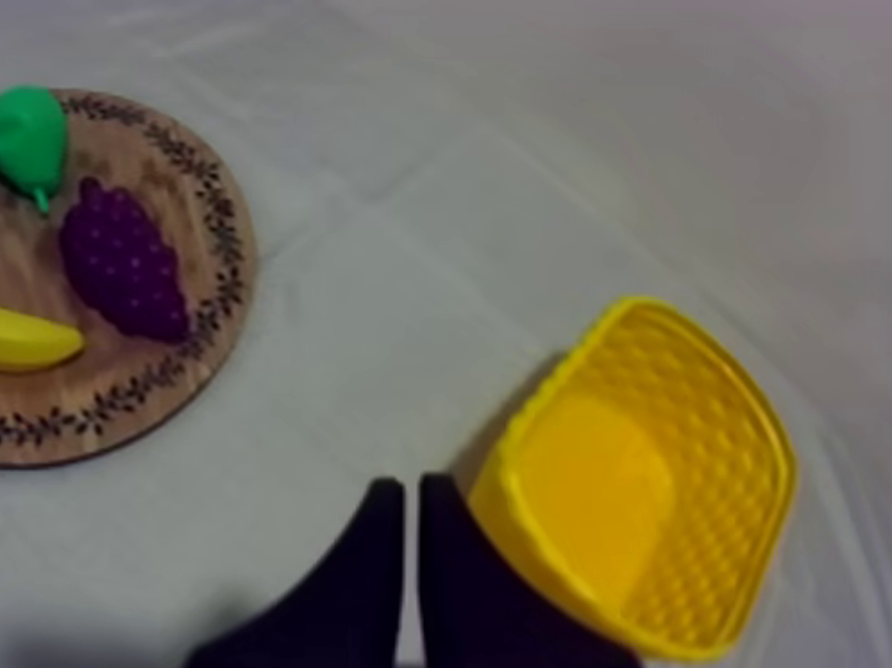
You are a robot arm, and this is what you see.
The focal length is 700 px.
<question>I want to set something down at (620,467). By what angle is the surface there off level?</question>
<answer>2°</answer>
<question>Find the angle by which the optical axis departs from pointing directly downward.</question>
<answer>39°</answer>
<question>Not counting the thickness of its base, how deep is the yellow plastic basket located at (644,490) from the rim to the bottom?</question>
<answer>10 cm</answer>
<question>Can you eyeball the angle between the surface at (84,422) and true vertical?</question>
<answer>84°</answer>
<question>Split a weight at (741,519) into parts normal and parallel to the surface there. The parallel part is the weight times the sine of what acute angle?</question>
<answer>72°</answer>
